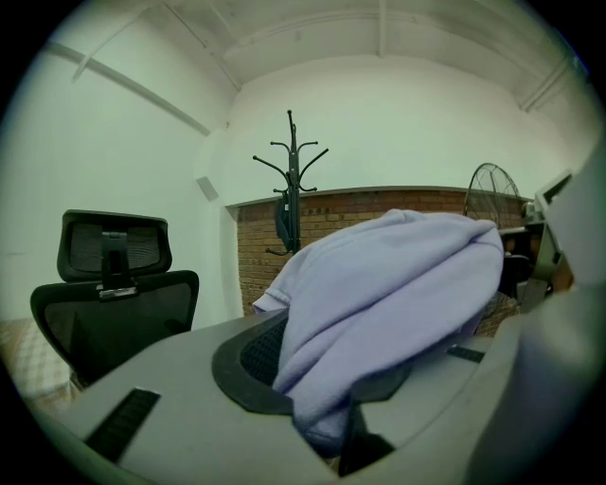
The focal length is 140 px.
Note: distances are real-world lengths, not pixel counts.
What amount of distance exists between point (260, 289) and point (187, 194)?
1011mm

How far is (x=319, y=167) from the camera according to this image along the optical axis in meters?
0.919

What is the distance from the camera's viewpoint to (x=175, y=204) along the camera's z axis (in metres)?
0.835

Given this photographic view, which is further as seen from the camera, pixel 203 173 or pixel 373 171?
pixel 203 173

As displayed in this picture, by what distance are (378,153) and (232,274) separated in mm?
1517

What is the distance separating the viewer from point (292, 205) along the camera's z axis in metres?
0.666

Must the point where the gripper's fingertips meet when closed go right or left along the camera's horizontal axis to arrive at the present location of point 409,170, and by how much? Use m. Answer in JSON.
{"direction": "right", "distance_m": 0.678}

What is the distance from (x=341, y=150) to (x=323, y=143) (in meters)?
0.144

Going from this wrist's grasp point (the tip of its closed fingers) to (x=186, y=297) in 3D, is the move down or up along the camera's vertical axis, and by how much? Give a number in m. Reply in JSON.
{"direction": "down", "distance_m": 0.135}

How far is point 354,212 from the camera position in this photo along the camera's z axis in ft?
3.259

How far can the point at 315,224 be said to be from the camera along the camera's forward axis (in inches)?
42.35

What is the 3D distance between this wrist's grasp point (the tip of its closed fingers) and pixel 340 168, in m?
0.969

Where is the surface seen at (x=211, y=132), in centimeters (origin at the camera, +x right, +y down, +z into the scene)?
(-86.4, -101.8, 100.0)

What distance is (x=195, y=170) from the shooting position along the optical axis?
98.1 cm

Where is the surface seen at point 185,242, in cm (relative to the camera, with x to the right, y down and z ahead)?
(-92.0, 0.7, 91.6)

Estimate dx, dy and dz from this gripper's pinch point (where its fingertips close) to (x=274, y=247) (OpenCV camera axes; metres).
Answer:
(-0.261, 0.002, 1.064)

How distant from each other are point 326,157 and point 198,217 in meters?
1.115

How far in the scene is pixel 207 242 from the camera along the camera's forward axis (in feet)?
3.655

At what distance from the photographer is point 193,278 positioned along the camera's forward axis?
396 millimetres

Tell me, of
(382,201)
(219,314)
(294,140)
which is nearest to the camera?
(294,140)

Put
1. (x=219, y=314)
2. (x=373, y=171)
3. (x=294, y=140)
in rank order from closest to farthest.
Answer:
1. (x=294, y=140)
2. (x=373, y=171)
3. (x=219, y=314)

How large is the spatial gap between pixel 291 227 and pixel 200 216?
919 millimetres

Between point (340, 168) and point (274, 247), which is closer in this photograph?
point (340, 168)

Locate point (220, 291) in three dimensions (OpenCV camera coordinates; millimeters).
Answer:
(-727, 434, 1094)

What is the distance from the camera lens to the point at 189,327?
40.5 cm

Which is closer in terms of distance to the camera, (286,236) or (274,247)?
(286,236)

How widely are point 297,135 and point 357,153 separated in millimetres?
481
